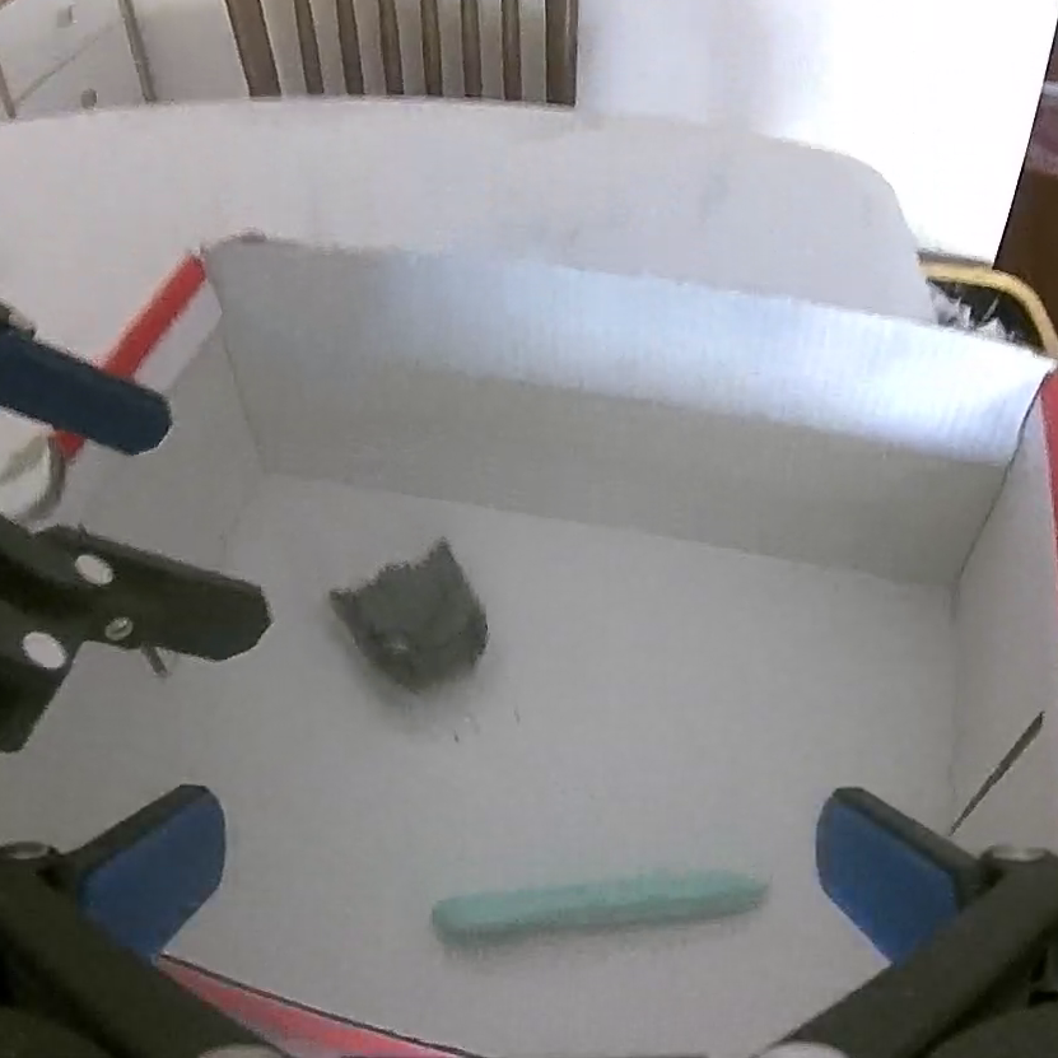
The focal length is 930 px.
Find the true width of the bag at (414, 630).
(1) 22mm
(2) 43mm
Answer: 2
Distance of the green stick at (599, 907) from the lens?
(1) 84mm
(2) 48mm
(3) 148mm
(4) 260mm
Answer: 4
